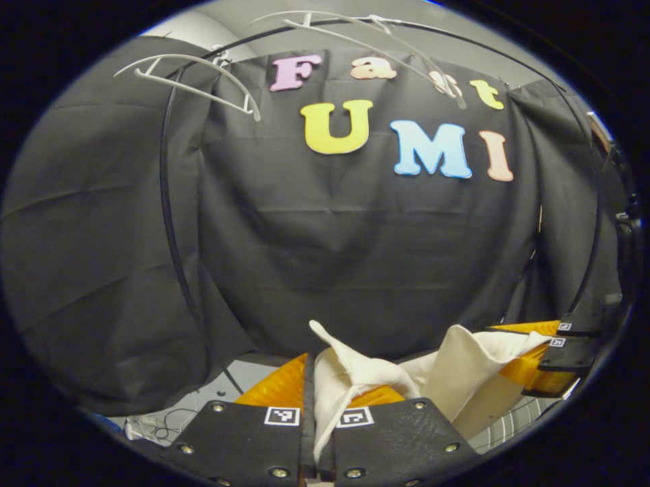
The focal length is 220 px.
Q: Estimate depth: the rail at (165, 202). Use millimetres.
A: 374 mm.
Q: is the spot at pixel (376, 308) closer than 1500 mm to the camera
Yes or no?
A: Yes.
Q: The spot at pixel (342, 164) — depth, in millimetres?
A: 781 mm.
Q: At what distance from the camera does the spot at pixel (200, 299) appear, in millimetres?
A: 805 mm.
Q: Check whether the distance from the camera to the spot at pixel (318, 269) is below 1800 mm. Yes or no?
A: Yes.
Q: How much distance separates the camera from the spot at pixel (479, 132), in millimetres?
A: 666 mm.
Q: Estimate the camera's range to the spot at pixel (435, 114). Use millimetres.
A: 713 mm.
